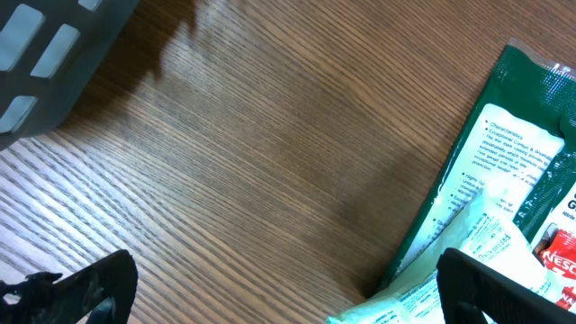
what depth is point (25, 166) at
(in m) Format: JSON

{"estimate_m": 0.180}

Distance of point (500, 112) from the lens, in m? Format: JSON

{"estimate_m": 0.178}

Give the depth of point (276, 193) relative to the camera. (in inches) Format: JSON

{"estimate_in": 7.3}

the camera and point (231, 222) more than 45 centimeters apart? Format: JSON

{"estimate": false}

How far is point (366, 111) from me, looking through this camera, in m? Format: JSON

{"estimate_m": 0.183}

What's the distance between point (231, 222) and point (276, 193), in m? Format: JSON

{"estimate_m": 0.035}

